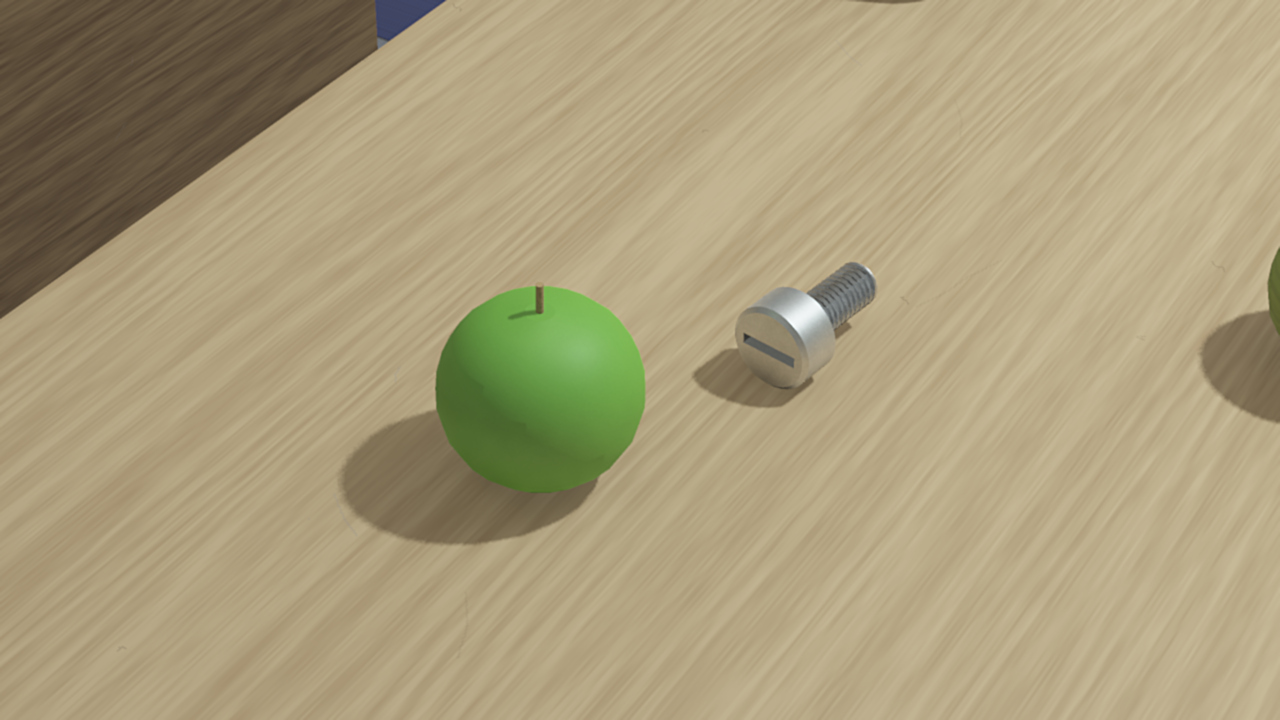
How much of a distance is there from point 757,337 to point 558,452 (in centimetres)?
9.8

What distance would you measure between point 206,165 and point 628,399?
746 mm

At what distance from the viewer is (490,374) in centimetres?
71.2

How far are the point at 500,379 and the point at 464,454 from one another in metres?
0.031

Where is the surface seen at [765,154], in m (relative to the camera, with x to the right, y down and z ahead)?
(0.047, -0.077, 0.901)

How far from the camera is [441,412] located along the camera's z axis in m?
0.729

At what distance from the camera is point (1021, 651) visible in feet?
2.286

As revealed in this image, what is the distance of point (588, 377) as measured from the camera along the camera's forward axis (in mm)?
713

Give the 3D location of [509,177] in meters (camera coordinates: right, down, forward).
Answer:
(-0.048, -0.067, 0.886)

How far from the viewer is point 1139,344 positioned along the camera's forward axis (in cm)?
81.3

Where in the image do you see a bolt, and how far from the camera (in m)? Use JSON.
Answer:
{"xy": [801, 325], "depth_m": 0.772}

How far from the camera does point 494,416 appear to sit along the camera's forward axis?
712 mm

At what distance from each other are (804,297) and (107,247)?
250 mm

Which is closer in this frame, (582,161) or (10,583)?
(10,583)

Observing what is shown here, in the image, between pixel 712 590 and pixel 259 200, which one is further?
pixel 259 200

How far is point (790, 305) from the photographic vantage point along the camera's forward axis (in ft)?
2.546

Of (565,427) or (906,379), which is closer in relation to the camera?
(565,427)

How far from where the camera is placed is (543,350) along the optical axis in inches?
28.02
